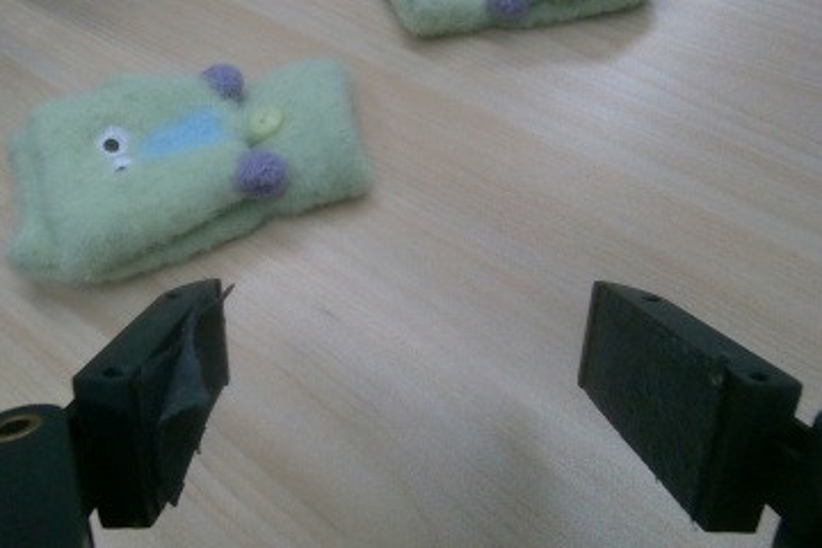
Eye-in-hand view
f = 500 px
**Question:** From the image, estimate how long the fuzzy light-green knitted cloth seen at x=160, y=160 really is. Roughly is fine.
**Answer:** 111mm

